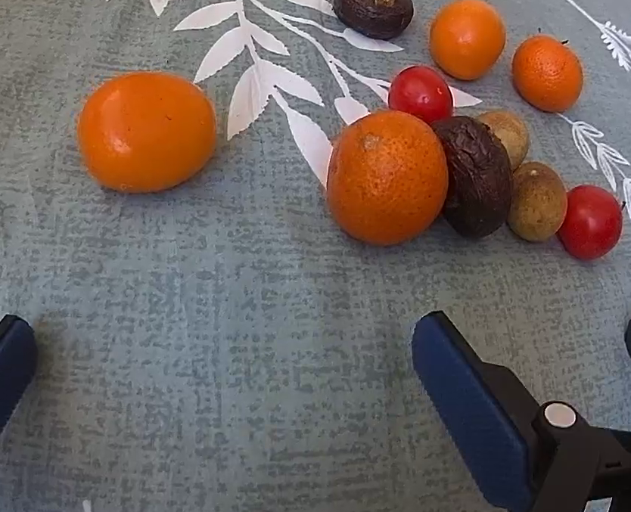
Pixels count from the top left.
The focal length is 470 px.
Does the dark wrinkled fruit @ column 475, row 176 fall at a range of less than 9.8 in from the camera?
yep
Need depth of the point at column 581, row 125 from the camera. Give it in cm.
It's roughly 21.2 cm from the lens.
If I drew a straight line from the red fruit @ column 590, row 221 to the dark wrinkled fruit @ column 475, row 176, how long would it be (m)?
Somewhere around 0.060 m.
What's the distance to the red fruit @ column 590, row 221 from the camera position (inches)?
6.0 in, roughly.
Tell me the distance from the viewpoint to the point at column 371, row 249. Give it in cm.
The depth is 14.4 cm.
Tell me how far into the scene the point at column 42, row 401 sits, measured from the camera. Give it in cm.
It's roughly 9.6 cm from the lens.
